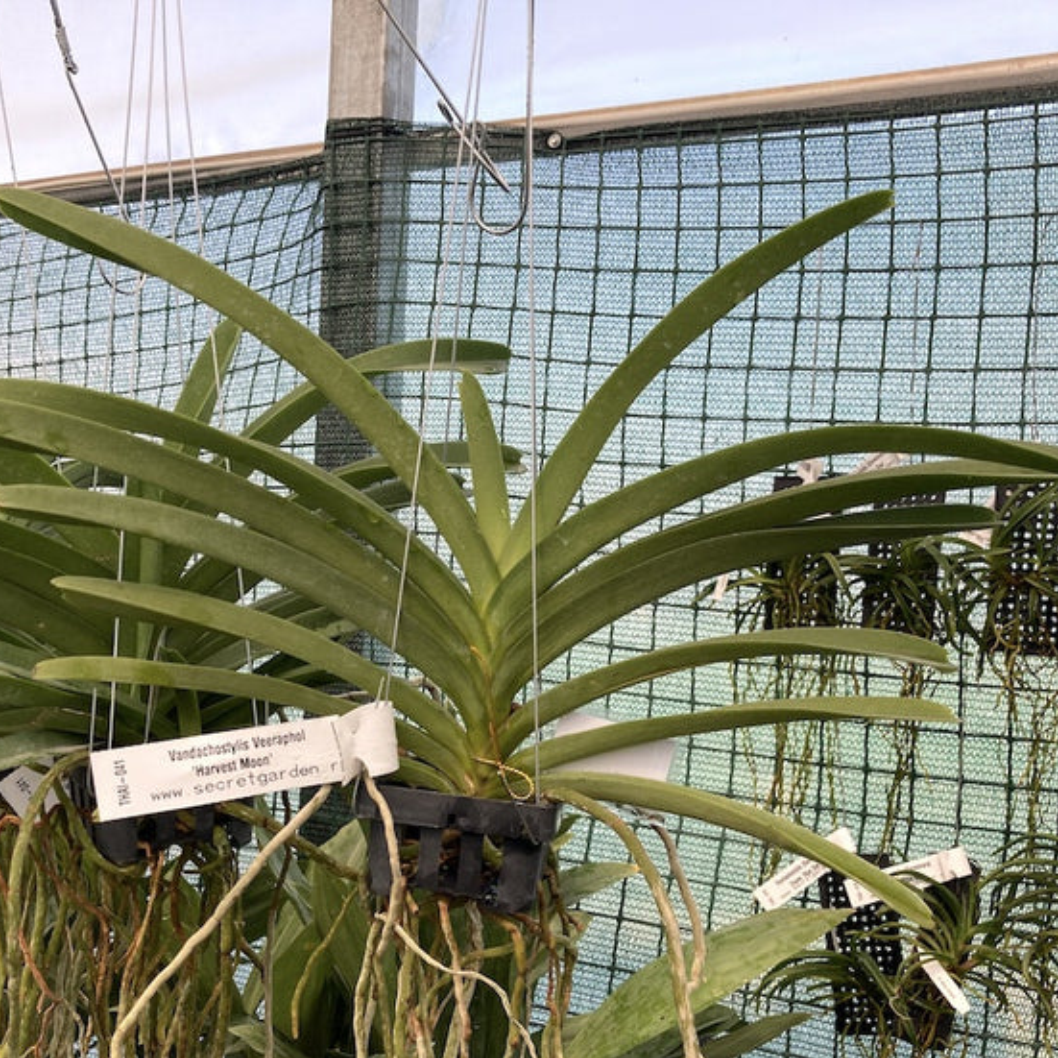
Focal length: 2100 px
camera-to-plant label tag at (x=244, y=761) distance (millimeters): 911
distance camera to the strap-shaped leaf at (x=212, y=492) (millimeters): 910
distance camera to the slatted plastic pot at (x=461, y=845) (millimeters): 894
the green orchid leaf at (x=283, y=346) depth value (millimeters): 896
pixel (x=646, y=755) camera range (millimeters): 961
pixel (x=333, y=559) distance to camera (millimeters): 939
